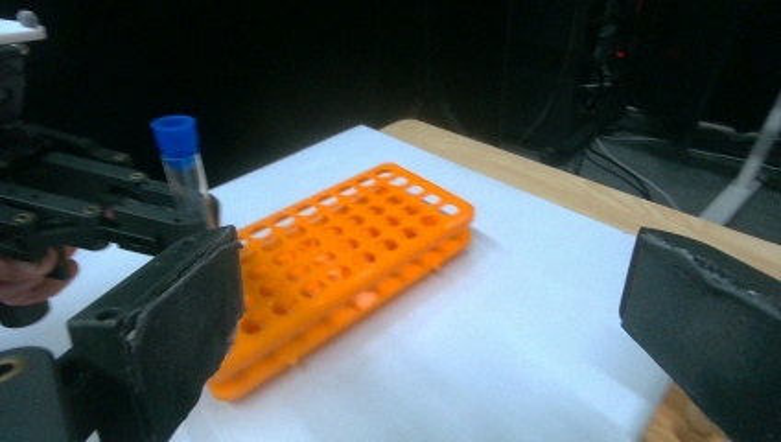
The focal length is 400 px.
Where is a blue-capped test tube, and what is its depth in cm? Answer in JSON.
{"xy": [174, 131], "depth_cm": 16.3}
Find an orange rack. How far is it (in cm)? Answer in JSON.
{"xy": [339, 251], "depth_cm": 31.2}
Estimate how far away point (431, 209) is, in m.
0.346
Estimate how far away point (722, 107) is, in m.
1.714
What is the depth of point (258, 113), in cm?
119.1
